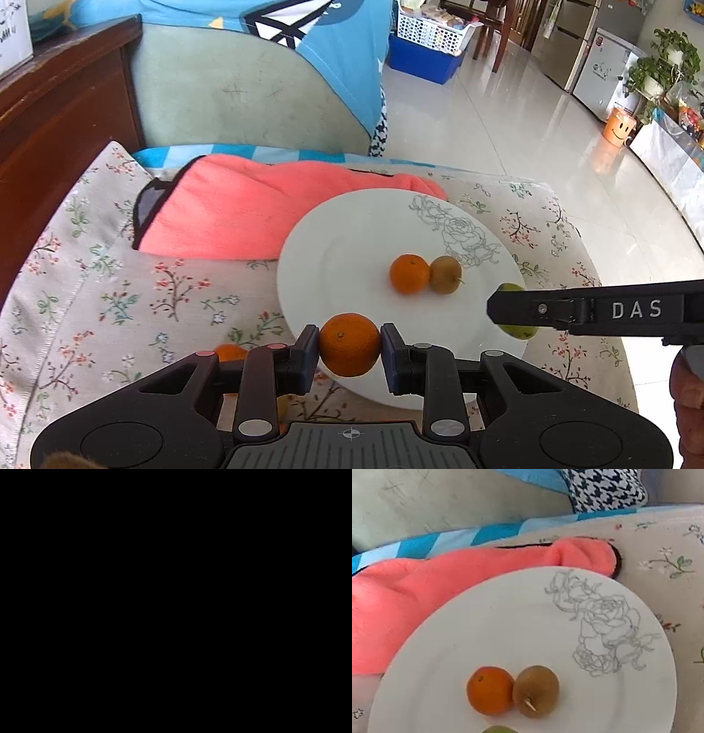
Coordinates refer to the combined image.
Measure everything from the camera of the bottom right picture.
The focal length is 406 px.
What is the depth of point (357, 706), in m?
0.325
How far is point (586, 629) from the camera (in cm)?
25.9
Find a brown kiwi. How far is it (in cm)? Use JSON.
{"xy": [536, 691], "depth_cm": 22.4}
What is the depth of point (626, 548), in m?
0.295
